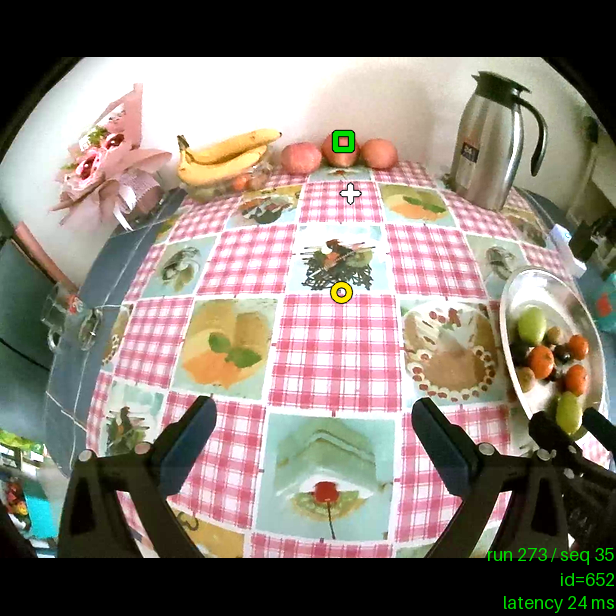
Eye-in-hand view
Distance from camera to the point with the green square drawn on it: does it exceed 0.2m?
Yes.
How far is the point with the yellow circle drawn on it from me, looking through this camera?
About 0.257m.
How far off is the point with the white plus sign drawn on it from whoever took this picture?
About 0.340m.
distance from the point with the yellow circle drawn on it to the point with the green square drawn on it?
About 0.336m.
